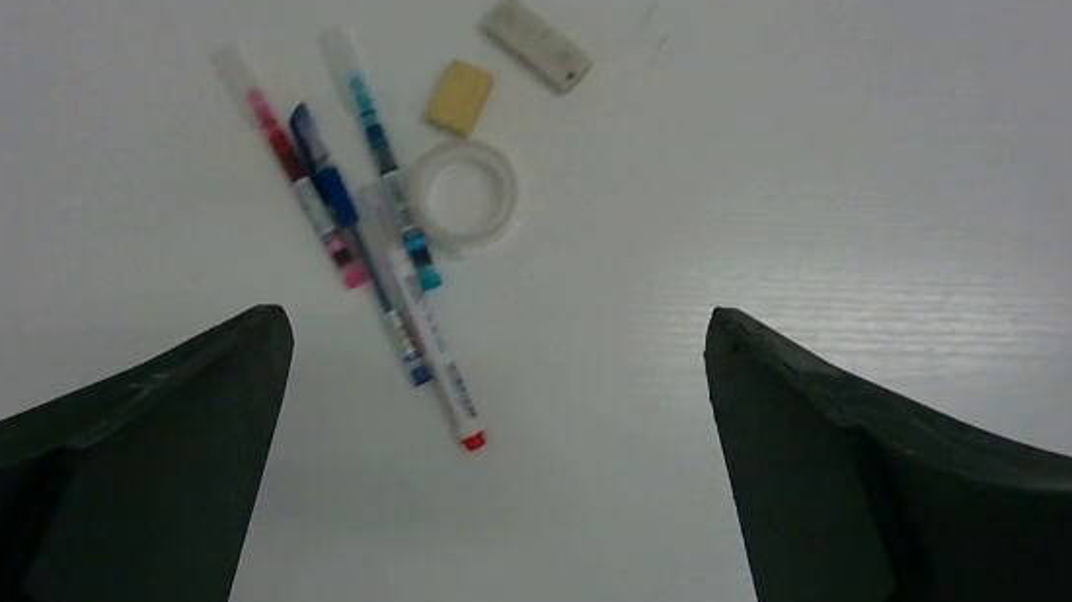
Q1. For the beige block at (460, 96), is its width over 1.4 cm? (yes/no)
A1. yes

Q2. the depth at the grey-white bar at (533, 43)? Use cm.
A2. around 36.8 cm

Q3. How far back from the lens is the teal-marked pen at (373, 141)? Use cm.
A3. around 36.9 cm

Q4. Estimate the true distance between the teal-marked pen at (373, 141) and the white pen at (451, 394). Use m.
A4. around 0.126 m

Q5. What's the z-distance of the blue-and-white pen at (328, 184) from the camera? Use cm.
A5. around 36.7 cm

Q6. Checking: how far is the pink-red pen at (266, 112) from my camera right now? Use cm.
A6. around 37.8 cm

